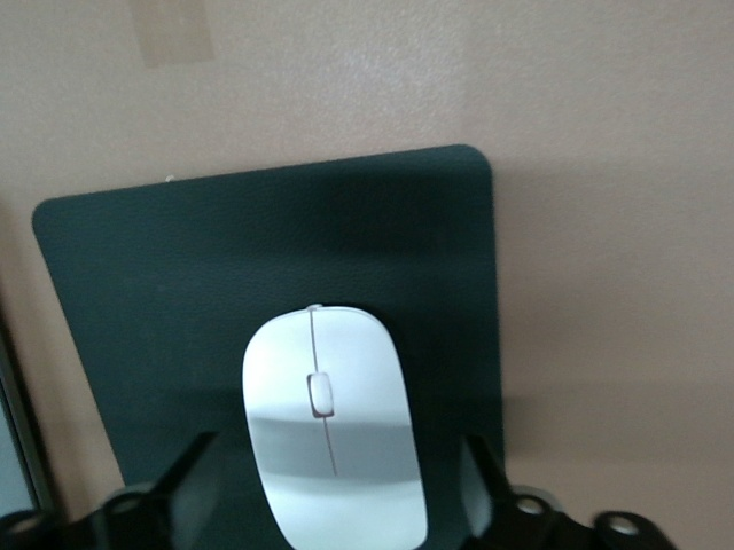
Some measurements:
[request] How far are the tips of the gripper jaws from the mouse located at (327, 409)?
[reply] 17mm
